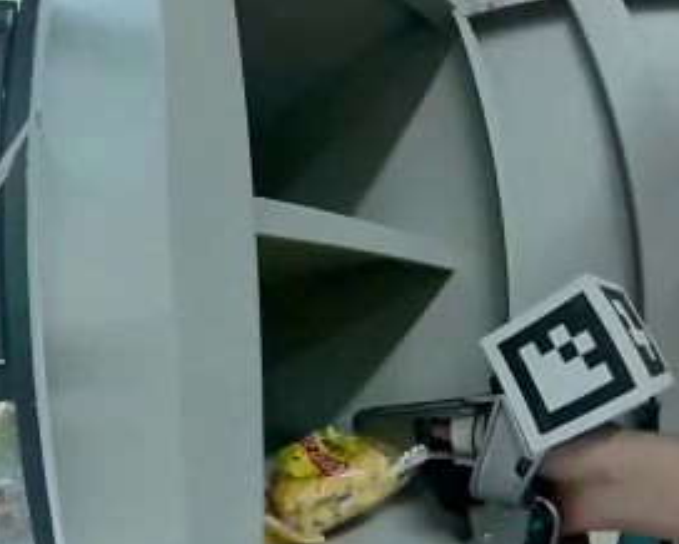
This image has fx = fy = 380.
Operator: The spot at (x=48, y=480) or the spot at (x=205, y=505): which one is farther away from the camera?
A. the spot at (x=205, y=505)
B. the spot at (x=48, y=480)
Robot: B
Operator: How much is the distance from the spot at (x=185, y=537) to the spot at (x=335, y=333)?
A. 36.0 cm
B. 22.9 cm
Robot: A
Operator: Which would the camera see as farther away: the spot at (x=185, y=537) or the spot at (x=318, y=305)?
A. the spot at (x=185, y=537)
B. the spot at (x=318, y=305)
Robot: B
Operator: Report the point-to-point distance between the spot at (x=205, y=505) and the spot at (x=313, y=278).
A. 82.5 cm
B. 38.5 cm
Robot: B
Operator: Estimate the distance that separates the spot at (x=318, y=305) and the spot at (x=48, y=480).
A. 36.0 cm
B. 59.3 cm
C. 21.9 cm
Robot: B
